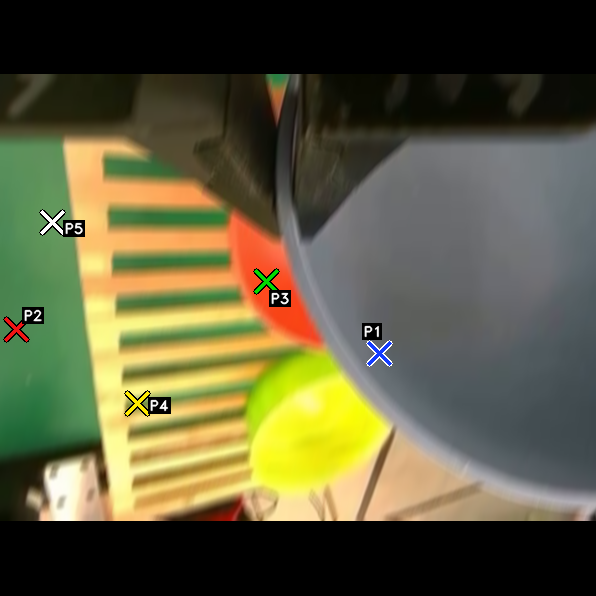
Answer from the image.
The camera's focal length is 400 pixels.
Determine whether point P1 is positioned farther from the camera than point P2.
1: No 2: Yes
1
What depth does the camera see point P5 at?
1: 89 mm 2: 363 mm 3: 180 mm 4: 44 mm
2
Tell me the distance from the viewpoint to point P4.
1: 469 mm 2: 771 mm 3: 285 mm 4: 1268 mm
3
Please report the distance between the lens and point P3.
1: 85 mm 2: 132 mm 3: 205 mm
3
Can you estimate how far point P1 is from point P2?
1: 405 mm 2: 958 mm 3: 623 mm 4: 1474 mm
1
